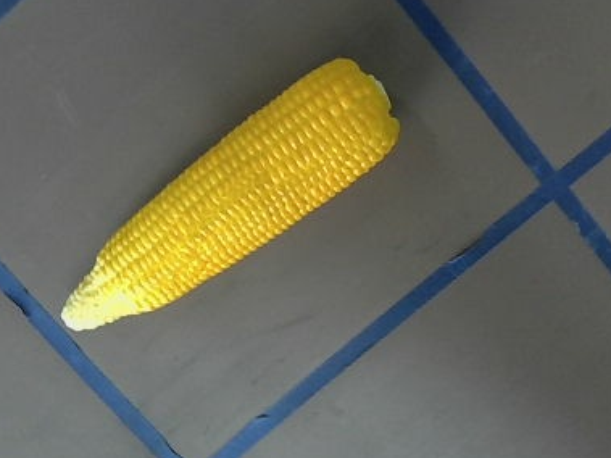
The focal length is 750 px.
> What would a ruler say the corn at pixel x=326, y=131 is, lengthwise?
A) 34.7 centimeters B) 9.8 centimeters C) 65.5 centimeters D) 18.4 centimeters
D
